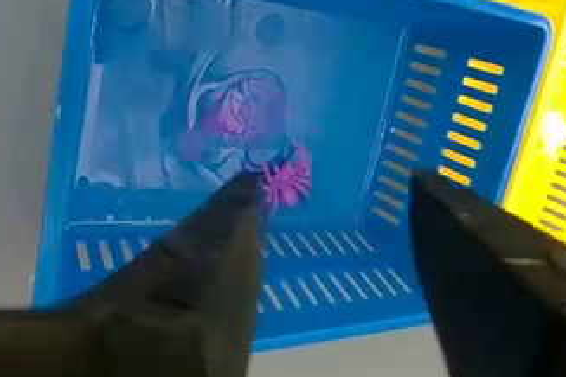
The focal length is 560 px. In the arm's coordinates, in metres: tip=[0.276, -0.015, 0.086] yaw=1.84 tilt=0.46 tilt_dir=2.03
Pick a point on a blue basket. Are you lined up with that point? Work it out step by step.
Blue basket: at (248, 113)
Where the gripper would land: (190, 95)
Gap right in the image ≈ 0.022 m
Gap up in the image ≈ -0.009 m
Image right, in the arm's axes = (cos(yaw), sin(yaw)) = (cos(1.84), sin(1.84)) = (-0.266, 0.964)
Image up, in the arm's axes = (-sin(yaw), cos(yaw)) = (-0.964, -0.266)
Move = gap right × image right + gap up × image up = 0.022 × (-0.266, 0.964) + (-0.009) × (-0.964, -0.266) = (0.003, 0.024) m
Goal = tip + move = (0.276, -0.015) + (0.003, 0.024) = (0.279, 0.009) m
Length of the move = √(0.003² + 0.024²) = 0.024 m
Lined up (within 0.02 m)? 0.024 ≥ 0.02, so no
